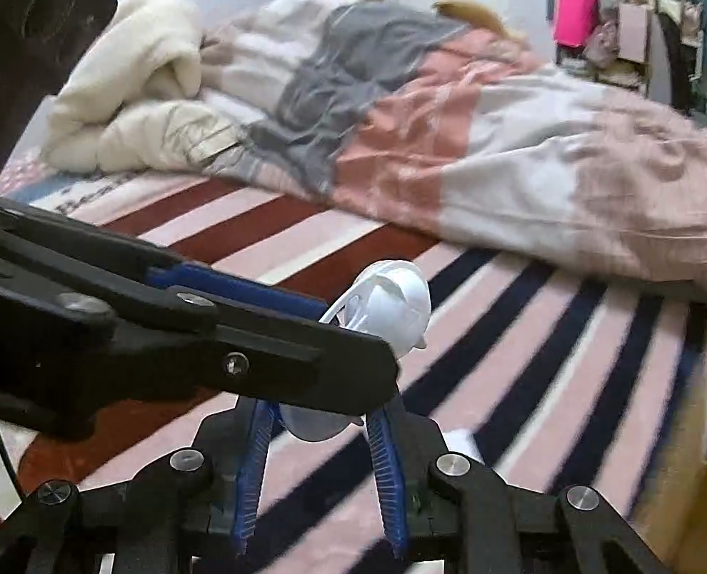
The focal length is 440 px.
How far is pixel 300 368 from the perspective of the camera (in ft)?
0.25

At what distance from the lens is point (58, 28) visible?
0.246 ft

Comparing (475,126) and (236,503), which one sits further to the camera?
(475,126)

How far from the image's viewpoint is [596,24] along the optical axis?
6.339 feet

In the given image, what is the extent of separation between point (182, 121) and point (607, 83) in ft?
8.01

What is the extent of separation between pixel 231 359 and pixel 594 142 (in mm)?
505

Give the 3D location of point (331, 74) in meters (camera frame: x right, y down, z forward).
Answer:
(-0.031, -0.341, 0.650)

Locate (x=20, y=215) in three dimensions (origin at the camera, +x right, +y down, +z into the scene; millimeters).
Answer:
(-89, -19, 92)

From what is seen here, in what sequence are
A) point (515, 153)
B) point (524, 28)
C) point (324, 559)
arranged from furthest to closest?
point (524, 28), point (515, 153), point (324, 559)

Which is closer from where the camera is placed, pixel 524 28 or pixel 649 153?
pixel 649 153

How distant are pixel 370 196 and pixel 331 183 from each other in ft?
0.20

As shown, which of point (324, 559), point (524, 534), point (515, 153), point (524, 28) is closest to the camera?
point (524, 534)

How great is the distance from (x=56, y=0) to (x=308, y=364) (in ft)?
0.32

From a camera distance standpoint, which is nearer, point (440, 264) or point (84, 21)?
point (84, 21)

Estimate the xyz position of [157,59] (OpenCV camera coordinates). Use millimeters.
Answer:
(-318, -377, 605)

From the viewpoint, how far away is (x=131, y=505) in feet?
0.21

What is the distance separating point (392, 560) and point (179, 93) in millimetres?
746

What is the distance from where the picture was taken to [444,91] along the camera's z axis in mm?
513

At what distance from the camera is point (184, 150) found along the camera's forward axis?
0.64 meters

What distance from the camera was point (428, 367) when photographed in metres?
0.37

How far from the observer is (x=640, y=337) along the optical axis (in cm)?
38.9

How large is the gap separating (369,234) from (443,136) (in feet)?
0.51

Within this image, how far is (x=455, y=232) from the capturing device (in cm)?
50.4
